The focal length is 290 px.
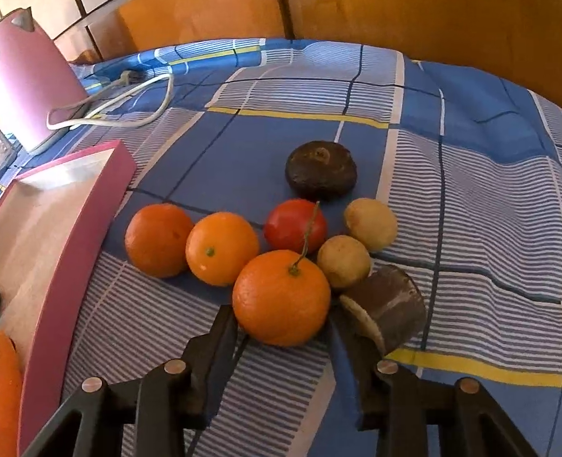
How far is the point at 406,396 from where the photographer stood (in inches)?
2.39

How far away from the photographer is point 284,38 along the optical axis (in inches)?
12.16

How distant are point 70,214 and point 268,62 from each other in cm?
28.7

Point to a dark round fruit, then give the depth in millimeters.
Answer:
(321,176), 155 millimeters

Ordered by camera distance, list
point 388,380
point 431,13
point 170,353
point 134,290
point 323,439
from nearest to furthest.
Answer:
point 388,380 < point 323,439 < point 170,353 < point 134,290 < point 431,13

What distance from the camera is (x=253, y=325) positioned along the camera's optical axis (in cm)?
10.3

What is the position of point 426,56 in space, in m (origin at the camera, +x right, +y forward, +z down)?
(0.172, 0.258, -0.205)

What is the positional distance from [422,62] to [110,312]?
1.193 ft

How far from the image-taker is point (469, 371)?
94 mm

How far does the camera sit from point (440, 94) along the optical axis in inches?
7.79

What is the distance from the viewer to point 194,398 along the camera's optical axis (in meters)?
0.067

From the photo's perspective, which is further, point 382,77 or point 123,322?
point 382,77

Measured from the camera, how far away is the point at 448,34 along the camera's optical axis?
0.736 feet

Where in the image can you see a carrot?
(6,395)

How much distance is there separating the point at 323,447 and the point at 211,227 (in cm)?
10.6

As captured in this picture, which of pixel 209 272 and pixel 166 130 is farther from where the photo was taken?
pixel 166 130

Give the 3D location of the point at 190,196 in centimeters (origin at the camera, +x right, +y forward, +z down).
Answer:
(-6.1, 18.5, -2.2)

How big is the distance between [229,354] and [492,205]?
170 mm

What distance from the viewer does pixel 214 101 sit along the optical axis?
0.257 m

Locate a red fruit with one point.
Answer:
(295, 225)
